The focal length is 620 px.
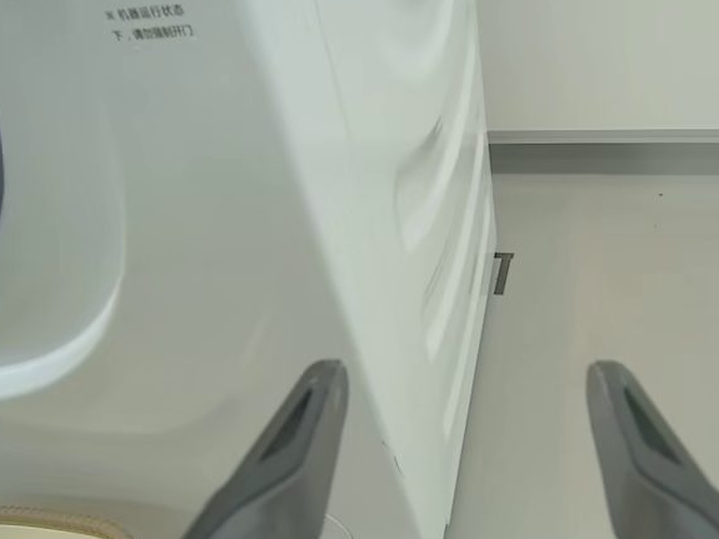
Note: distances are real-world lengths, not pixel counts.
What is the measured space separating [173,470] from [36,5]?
29.6 cm

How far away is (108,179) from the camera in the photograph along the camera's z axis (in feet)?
0.965

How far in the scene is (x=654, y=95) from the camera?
0.823m

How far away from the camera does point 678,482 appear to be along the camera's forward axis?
0.076m

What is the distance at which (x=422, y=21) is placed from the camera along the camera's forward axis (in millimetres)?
451

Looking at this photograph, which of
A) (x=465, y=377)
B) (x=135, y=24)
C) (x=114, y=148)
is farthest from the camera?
(x=465, y=377)

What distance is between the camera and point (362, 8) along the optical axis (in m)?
0.327

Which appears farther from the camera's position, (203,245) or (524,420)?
(524,420)

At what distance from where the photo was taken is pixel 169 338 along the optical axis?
33.8 centimetres

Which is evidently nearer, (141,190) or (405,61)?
(141,190)

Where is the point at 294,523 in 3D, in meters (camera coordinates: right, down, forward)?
(-0.009, 0.034, 0.080)

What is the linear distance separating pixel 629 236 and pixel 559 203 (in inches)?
5.02

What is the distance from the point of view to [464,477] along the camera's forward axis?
57.2 cm

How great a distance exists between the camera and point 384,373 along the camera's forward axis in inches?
13.72

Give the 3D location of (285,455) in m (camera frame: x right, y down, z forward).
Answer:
(-0.011, 0.026, 0.085)

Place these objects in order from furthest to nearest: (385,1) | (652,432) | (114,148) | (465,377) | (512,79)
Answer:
(512,79), (465,377), (385,1), (114,148), (652,432)

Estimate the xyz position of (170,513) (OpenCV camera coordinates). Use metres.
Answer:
(-0.152, 0.193, 0.484)

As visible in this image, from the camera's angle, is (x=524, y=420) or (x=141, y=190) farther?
(x=524, y=420)

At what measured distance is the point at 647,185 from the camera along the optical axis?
0.896m

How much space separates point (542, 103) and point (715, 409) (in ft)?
1.610

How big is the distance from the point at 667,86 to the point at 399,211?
60.6 centimetres

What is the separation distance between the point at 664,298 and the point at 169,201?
0.623m

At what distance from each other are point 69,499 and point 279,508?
50.7cm
